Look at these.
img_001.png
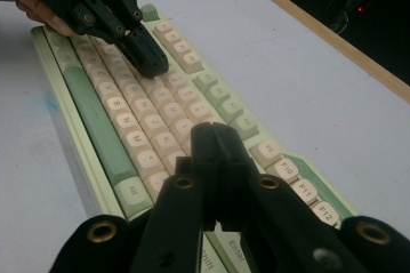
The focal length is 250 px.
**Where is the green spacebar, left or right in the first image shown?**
Left.

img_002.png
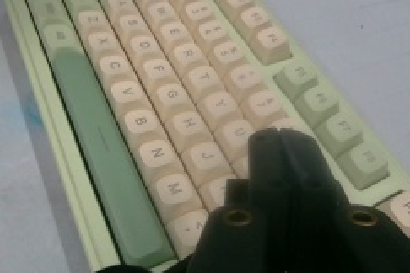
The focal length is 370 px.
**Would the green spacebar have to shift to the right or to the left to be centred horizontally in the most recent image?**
Right.

